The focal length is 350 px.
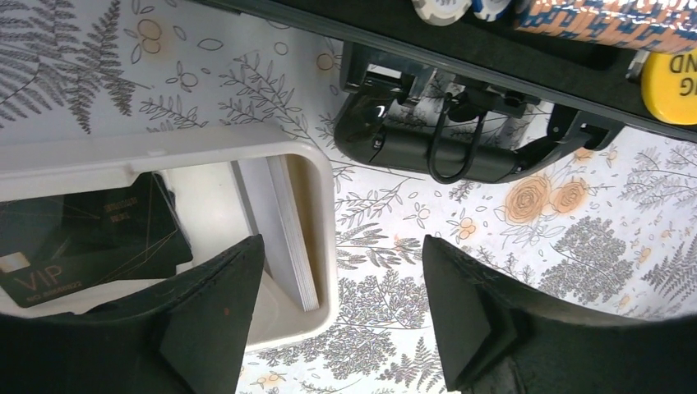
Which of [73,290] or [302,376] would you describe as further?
[302,376]

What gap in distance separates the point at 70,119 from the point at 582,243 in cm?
36.2

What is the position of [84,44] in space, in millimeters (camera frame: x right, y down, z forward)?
(-111, -65, 146)

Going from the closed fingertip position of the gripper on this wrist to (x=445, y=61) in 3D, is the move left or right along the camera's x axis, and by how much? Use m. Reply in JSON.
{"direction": "right", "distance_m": 0.039}

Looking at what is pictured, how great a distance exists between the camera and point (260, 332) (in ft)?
0.546

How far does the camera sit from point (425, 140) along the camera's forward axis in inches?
7.34

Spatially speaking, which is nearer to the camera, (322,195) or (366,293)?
(322,195)

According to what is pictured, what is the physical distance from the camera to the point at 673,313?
402mm

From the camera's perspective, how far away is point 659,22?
0.424ft

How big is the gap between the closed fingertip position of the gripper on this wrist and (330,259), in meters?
0.013

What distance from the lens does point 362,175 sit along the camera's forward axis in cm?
21.0

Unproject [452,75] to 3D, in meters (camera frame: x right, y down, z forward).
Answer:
(0.056, -0.068, 0.192)

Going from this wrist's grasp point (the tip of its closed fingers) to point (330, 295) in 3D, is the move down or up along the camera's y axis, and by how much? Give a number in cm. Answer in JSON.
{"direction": "down", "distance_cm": 2.6}

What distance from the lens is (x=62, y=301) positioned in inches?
7.07

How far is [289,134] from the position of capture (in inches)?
7.35

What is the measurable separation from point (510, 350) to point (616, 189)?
0.281m

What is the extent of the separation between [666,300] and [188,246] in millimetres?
490

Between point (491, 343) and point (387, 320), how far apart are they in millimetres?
196

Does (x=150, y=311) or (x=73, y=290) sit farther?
(x=73, y=290)

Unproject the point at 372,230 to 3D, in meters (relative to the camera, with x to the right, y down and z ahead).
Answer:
(0.015, 0.019, 0.229)

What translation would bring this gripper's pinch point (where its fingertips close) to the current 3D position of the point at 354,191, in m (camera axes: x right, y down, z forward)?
(0.005, -0.024, 0.064)

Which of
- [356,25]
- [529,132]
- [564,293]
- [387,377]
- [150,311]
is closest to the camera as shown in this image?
[150,311]

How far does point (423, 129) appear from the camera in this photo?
20.8 centimetres

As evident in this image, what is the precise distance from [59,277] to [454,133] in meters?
0.226

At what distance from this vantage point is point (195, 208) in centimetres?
18.5

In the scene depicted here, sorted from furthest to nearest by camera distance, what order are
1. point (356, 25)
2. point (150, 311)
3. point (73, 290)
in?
point (73, 290) > point (356, 25) > point (150, 311)

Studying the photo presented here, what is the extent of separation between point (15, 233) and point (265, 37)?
0.481 ft
